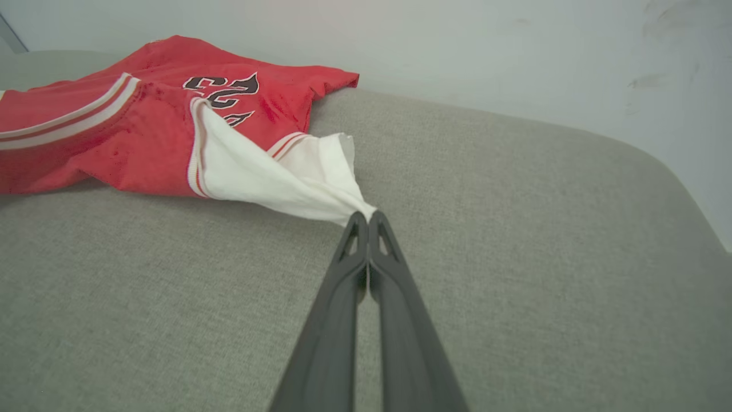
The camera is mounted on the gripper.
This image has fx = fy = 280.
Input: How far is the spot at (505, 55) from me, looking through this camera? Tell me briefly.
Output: Looking through the camera, the spot at (505, 55) is about 44.0 cm away.
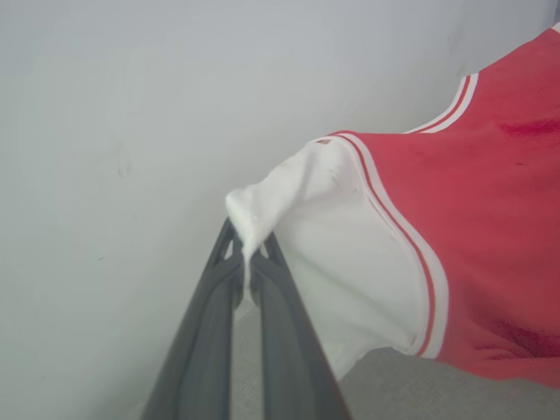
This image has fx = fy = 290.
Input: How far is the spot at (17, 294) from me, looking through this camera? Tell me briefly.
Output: Looking through the camera, the spot at (17, 294) is about 37.2 cm away.
